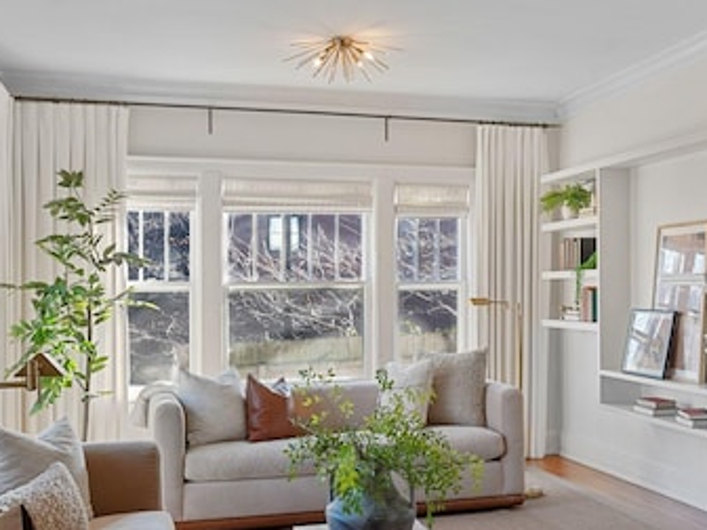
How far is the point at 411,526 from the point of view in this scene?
10.1ft

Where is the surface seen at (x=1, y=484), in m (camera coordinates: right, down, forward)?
(-1.18, 0.75, 3.25)

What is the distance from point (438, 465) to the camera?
2950 millimetres

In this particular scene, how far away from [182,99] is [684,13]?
11.5 feet

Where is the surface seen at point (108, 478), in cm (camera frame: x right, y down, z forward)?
(-97, 85, 378)

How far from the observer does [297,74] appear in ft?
20.4

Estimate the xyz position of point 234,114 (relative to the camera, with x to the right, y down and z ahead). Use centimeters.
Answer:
(-83, -106, 679)

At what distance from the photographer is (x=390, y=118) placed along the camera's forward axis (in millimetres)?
6975

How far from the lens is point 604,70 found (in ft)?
19.4

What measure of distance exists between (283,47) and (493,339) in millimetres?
2735

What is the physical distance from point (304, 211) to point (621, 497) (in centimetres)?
306

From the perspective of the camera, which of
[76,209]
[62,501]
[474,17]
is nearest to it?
[62,501]

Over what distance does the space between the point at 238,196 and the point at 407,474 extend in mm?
4038

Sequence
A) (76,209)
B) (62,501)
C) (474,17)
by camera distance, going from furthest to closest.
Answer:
(76,209) > (474,17) > (62,501)

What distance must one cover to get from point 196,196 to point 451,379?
91.5 inches

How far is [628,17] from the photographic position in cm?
478

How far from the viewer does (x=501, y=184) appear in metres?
6.96

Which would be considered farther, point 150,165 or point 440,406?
point 150,165

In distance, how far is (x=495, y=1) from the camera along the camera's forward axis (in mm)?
4553

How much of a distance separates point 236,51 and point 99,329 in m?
2.13

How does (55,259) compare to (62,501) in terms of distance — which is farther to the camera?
(55,259)

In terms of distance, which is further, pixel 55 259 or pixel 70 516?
pixel 55 259

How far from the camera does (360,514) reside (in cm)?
307
